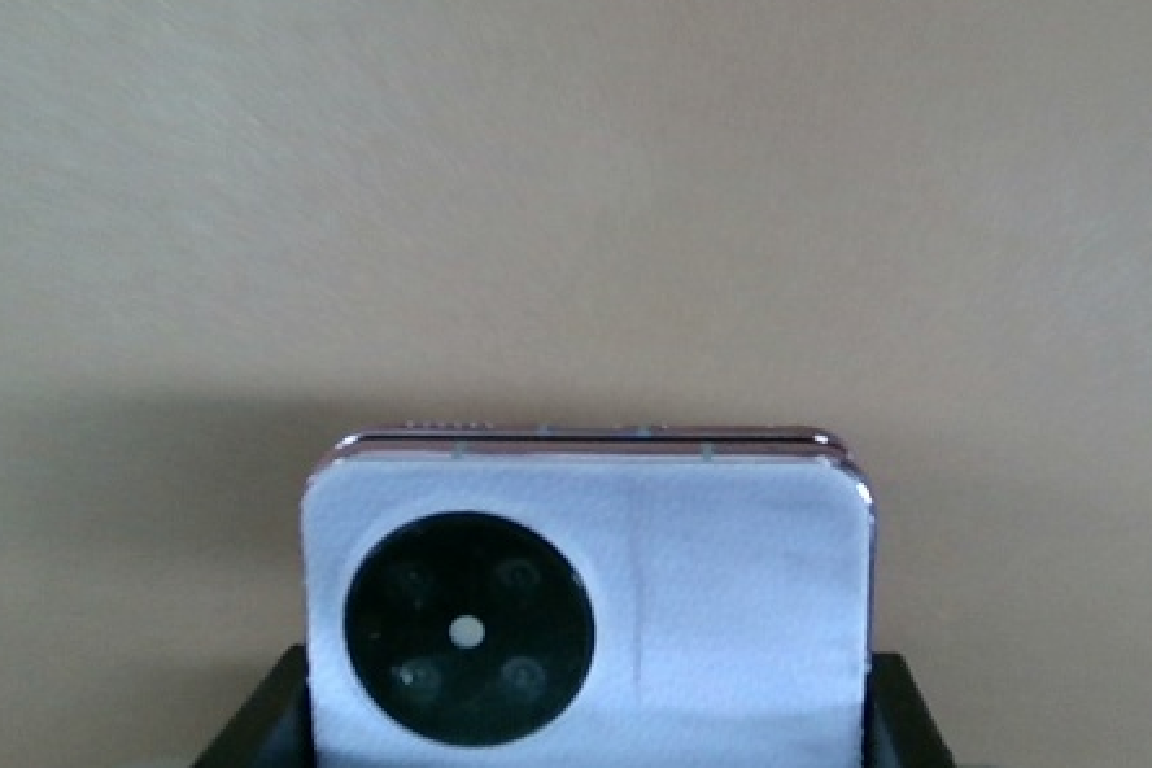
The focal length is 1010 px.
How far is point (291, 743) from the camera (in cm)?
13.4
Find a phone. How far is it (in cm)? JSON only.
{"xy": [590, 642], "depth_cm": 13.5}
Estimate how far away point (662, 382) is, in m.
0.209
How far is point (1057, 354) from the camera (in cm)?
23.3
